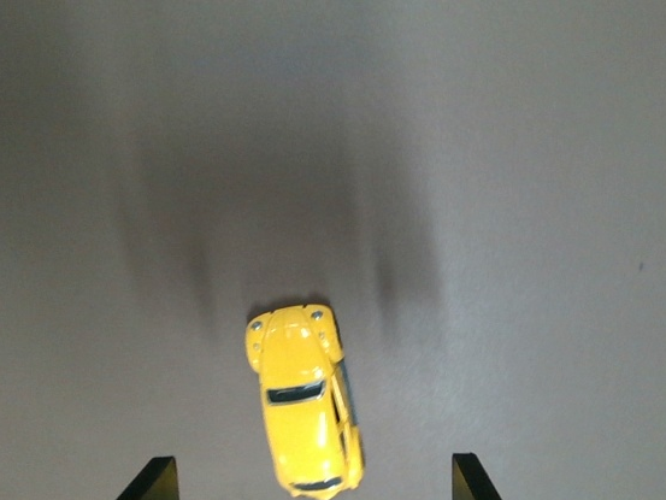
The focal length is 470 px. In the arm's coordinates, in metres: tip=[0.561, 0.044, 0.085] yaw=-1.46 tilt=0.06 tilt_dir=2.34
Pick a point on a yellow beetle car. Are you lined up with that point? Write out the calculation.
Yellow beetle car: pixel (302, 403)
Spot straight below the gripper: (328, 405)
Gap right in the image ≈ -0.012 m
Gap up in the image ≈ 0.001 m
Image right, in the arm's axes = (cos(yaw), sin(yaw)) = (cos(-1.46), sin(-1.46)) = (0.111, -0.994)
Image up, in the arm's axes = (-sin(yaw), cos(yaw)) = (0.994, 0.111)
Move = gap right * image right + gap up * image up = -0.012 * (0.111, -0.994) + 0.001 * (0.994, 0.111) = (0.000, 0.012) m
New position = tip + move = (0.561, 0.044) + (0.000, 0.012) = (0.561, 0.056) m
Distance to move = sqrt(0.000^2 + 0.012^2) = 0.012 m
Lined up (within 0.02 m)? 0.012 < 0.02, so yes
